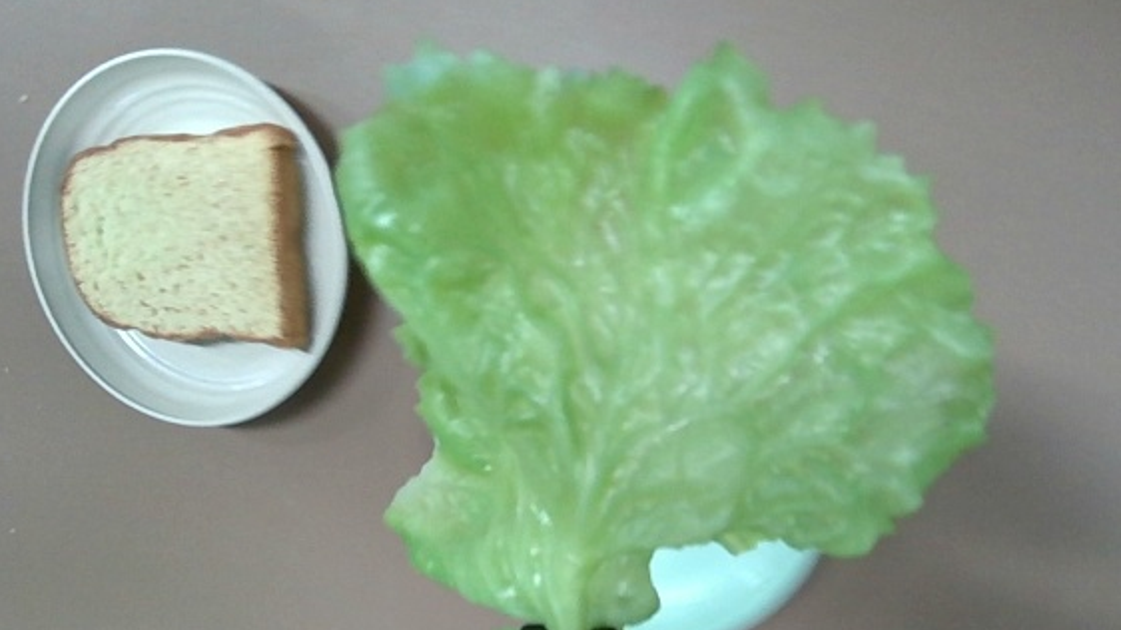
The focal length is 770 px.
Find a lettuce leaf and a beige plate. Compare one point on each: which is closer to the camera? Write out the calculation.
Lettuce leaf: at (659, 312), depth ≈ 13.5 cm
Beige plate: at (178, 381), depth ≈ 44.5 cm
Comparison: 13.5 < 44.5
Answer: lettuce leaf
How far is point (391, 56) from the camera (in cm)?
39.7
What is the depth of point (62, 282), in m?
0.441
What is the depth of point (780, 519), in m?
0.142
